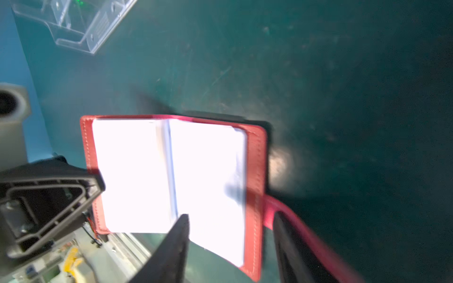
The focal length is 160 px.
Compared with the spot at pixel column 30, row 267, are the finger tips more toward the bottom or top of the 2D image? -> top
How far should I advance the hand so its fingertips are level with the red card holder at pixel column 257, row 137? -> 0.8 in
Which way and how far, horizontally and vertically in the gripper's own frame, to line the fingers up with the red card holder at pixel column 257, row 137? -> right 0.7 in / up 1.8 in
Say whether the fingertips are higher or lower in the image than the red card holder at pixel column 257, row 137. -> lower
